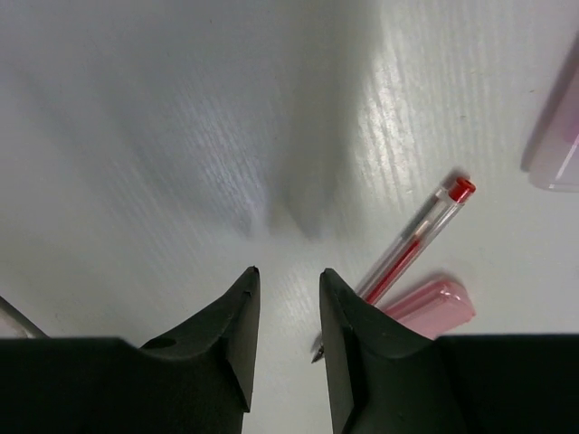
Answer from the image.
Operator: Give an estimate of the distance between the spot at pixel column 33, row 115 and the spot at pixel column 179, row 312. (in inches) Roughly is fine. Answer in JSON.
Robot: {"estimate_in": 5}
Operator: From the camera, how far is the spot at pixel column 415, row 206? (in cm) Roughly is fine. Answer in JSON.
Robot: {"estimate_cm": 15}
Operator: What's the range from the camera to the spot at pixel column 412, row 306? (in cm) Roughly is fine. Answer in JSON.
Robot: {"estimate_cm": 18}
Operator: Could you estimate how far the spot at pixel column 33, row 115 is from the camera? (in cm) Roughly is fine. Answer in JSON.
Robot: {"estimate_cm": 13}
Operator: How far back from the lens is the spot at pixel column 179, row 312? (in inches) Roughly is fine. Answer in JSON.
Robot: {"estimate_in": 8}
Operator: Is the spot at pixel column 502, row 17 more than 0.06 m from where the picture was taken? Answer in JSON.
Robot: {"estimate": true}
